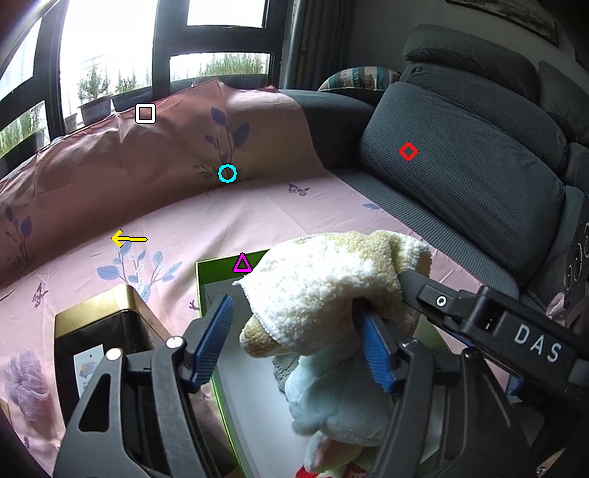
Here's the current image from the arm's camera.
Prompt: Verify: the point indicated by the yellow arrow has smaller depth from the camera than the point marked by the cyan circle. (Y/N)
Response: Y.

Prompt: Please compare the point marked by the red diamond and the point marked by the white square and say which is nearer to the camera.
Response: The point marked by the white square.

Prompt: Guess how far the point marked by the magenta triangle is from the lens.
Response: 24 cm.

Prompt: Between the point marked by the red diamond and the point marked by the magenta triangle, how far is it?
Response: 54 cm.

